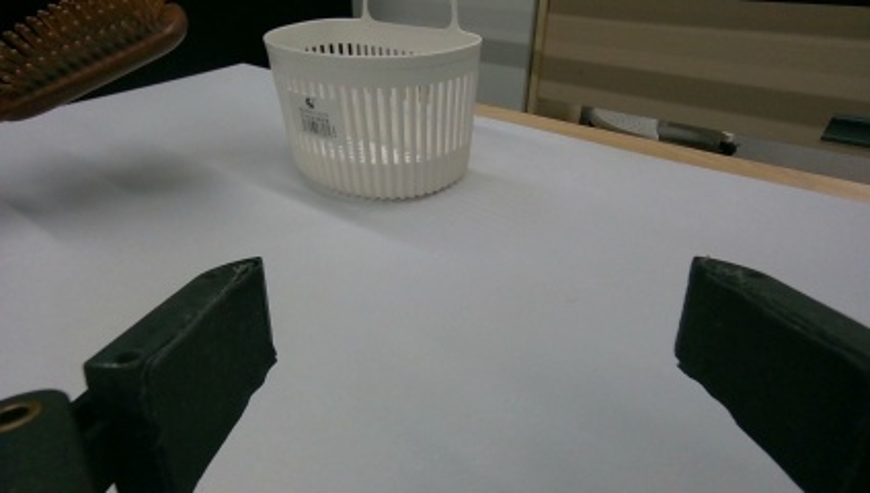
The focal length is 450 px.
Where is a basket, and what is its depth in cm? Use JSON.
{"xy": [376, 79], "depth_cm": 26.8}
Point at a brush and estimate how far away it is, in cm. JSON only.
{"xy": [89, 40], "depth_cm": 28.1}
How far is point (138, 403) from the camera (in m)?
0.056
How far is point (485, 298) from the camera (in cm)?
23.8
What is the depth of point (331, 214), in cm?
31.0
